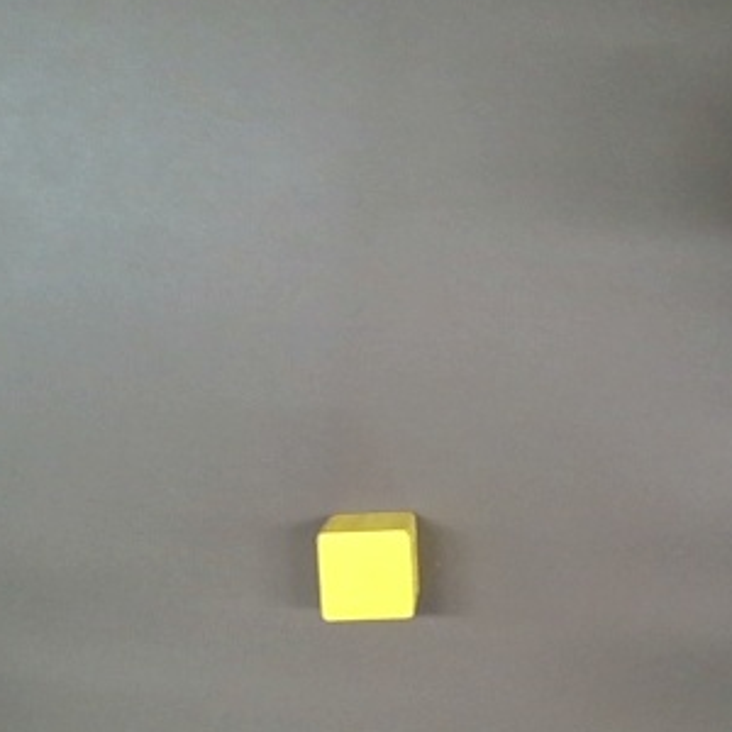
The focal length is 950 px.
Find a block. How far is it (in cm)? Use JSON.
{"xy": [367, 567], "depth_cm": 50.5}
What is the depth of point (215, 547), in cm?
55.4
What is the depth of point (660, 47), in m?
0.507
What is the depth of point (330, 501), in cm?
54.9
